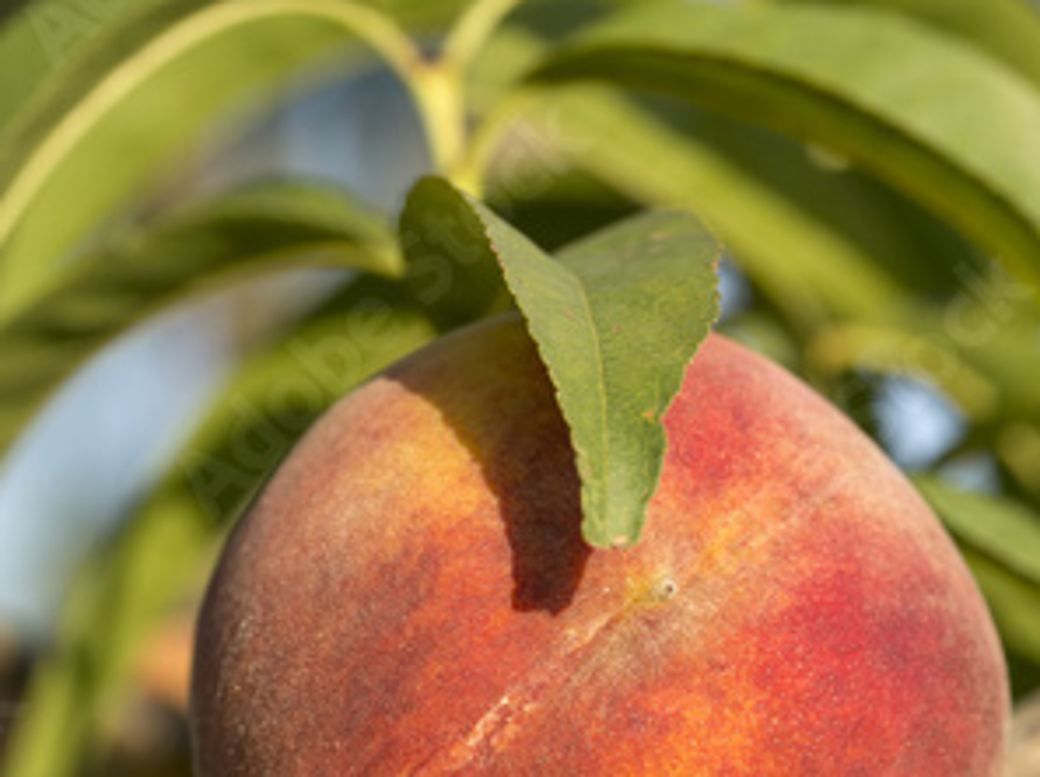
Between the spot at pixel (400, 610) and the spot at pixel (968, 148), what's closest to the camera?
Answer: The spot at pixel (400, 610)
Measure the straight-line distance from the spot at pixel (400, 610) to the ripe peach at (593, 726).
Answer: 21 mm
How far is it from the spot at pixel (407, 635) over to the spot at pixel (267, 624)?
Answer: 18 mm
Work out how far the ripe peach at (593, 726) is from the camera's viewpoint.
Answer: 253 mm
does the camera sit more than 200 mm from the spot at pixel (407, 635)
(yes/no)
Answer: Yes
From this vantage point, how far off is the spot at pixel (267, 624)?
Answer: 269 mm
